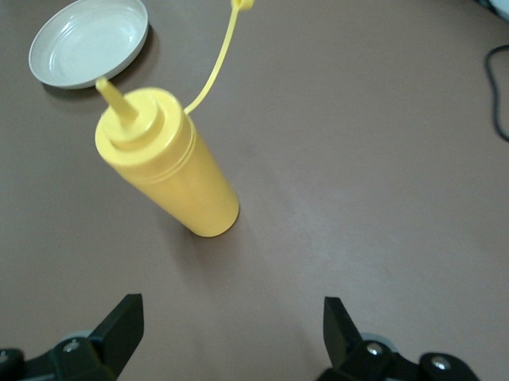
(1) To get the yellow squeeze bottle at pixel (x=171, y=167) straight ahead of the gripper, up or down in its camera view?
Solution: up
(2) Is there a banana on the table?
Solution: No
(3) The gripper needs to line up with the yellow squeeze bottle at pixel (x=171, y=167); what side-to-side move does that take in centimeters?
Solution: 4.5 centimetres left
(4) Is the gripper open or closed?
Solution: Open
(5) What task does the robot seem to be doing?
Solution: Reaching for a squeeze bottle
